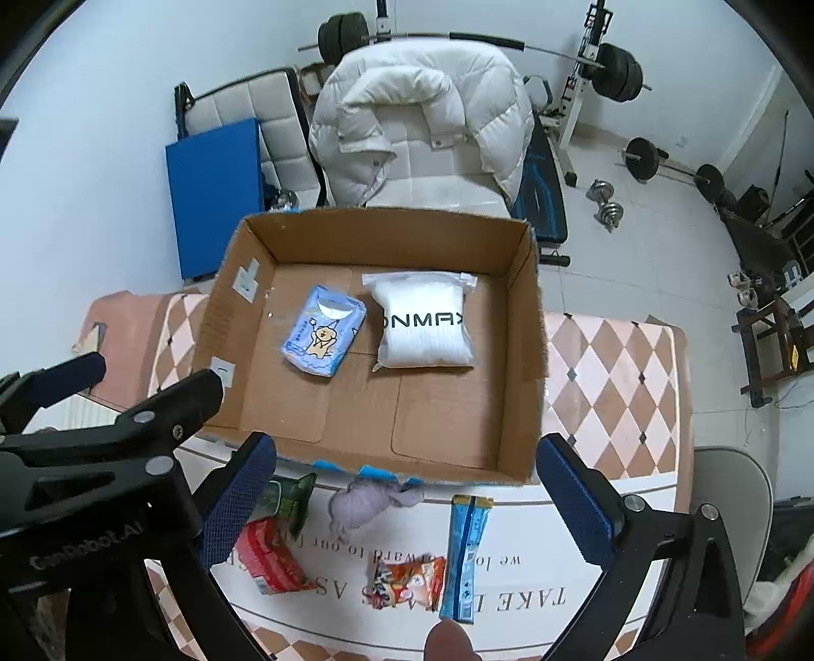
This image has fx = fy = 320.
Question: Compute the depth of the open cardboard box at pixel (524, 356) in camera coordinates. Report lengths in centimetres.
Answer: 27.9 cm

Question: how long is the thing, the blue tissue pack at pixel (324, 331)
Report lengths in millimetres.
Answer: 96 mm

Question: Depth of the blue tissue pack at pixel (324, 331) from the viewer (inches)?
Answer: 12.9 in

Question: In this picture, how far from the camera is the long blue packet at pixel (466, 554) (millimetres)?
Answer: 275 mm

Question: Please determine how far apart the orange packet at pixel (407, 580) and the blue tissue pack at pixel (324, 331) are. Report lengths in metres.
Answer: 0.288 m

